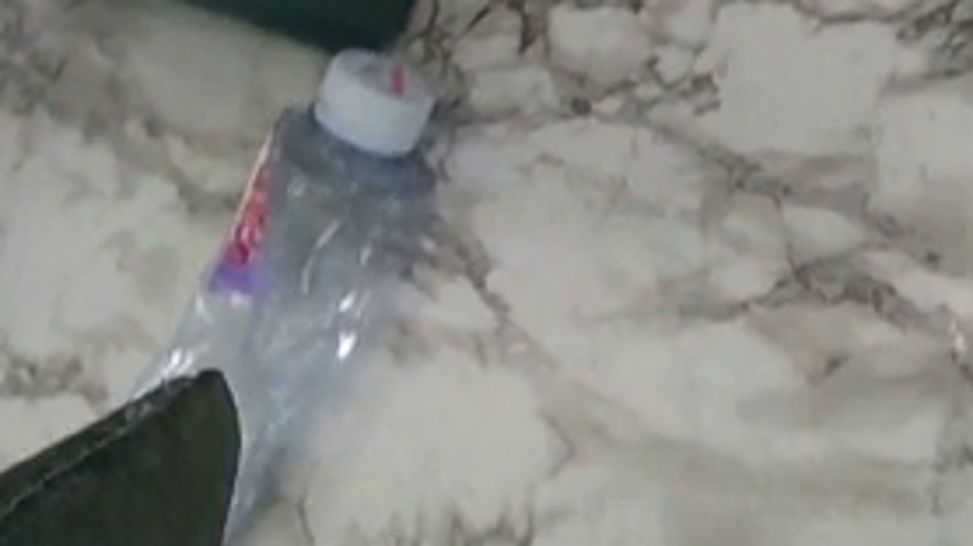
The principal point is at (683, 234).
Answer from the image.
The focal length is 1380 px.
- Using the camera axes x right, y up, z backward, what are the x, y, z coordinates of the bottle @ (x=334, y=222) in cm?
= (-10.5, 0.4, -41.6)
